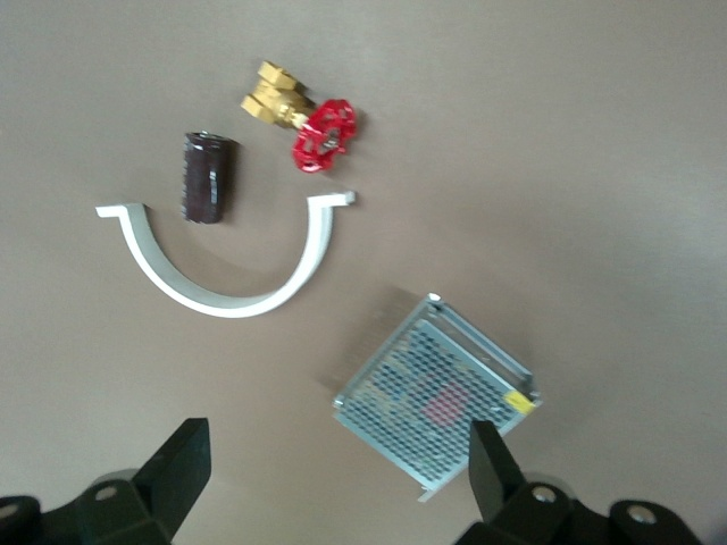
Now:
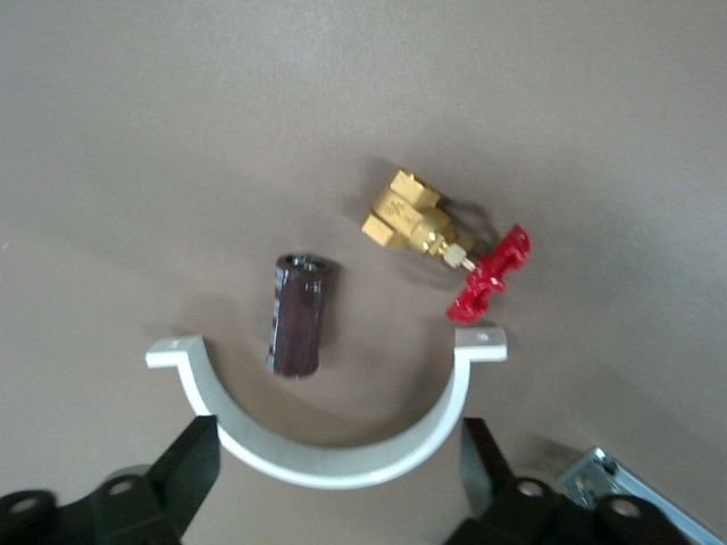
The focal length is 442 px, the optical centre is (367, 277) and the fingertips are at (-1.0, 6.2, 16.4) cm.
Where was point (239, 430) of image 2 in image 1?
[166, 275]
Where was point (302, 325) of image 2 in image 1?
[204, 180]
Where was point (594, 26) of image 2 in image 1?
out of view
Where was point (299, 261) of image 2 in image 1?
[204, 135]
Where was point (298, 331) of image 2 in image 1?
[201, 184]
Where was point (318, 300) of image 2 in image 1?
[217, 162]
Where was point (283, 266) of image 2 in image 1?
[190, 136]
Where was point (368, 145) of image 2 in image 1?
[251, 49]
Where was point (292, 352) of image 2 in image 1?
[197, 202]
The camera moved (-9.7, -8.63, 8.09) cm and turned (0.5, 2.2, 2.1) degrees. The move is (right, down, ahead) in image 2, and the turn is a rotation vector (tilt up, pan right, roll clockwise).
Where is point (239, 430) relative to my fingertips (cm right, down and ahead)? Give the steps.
In image 1: (166, 275)
Lens distortion: small
Corrected for the turn = (166, 275) rotated by (-0.5, -2.2, -2.1) degrees = (145, 287)
Shift in y = 287 - 430 = -143 px
Pixels from centre = 287 - 277 = 10 px
Depth = (focal length * move down - pixels from centre * move ahead) / shift = (442 * (-8.63) - 10 * 8.09) / (-143) = (-3814.46 - 80.9) / (-143) = -3895.36 / (-143) = 27.2 cm
Right of the camera = (x - centre x) * depth / focal length = (239 - 367) * 27.2 / 442 = -7.9 cm
Down from the camera = (y - centre y) * depth / focal length = (430 - 277) * 27.2 / 442 = 9.4 cm
Offset = (right, down, depth) - fingertips = (-7.9, 9.4, 27.2) - (-1.0, 6.2, 16.4) = (-6.9, 3.2, 10.8) cm
Would closing now pinch that exact spot? no
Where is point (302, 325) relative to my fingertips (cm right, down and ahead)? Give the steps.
In image 1: (204, 180)
Lens distortion: small
Corrected for the turn = (204, 180) rotated by (-0.5, -2.2, -2.1) degrees = (181, 189)
Shift in y = 189 - 325 = -136 px
Pixels from centre = 189 - 277 = -88 px
Depth = (focal length * move down - pixels from centre * move ahead) / shift = (442 * (-8.63) - (-88) * 8.09) / (-136) = (-3814.46 - (-711.92)) / (-136) = -3102.54 / (-136) = 22.8 cm
Right of the camera = (x - centre x) * depth / focal length = (302 - 367) * 22.8 / 442 = -3.4 cm
Down from the camera = (y - centre y) * depth / focal length = (325 - 277) * 22.8 / 442 = 2.5 cm
Offset = (right, down, depth) - fingertips = (-3.4, 2.5, 22.8) - (-1.0, 6.2, 16.4) = (-2.4, -3.7, 6.4) cm
Would closing now pinch that exact spot? no
